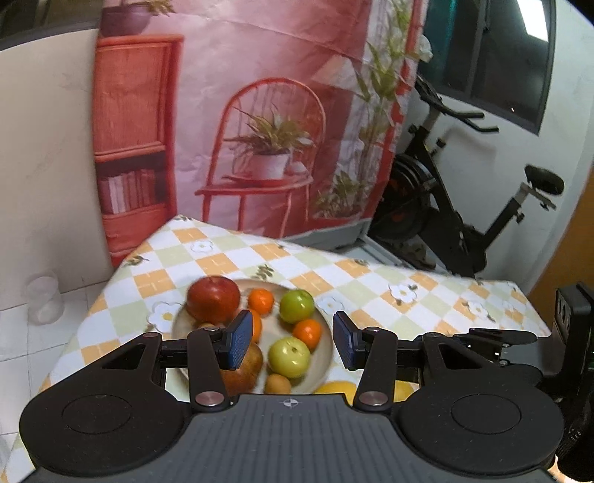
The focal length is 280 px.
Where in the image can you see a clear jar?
(42, 299)

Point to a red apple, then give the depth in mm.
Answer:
(213, 299), 309 mm

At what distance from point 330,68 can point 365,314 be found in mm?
797

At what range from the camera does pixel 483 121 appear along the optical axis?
3.680 feet

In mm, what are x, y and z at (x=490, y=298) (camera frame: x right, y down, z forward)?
(454, 106, 508)

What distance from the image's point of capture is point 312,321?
339mm

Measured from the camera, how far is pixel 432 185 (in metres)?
1.222

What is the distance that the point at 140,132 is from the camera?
1.816 ft

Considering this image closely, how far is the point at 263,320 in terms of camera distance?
1.190ft

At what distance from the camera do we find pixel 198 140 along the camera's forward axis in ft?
2.211

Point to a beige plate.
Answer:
(327,336)

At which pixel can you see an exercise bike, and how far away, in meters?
(445, 207), 1.209 meters

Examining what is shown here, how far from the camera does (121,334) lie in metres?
0.294

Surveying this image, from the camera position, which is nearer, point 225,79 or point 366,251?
point 225,79

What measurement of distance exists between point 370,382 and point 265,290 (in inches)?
12.24

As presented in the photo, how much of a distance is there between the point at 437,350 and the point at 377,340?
2.3cm

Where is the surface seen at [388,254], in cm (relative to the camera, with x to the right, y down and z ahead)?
(52.3, 1.7, 143.5)

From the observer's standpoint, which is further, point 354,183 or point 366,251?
point 366,251

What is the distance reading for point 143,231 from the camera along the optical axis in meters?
0.700

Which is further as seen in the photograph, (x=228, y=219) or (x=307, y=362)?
(x=228, y=219)

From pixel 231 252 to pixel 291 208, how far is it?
585mm
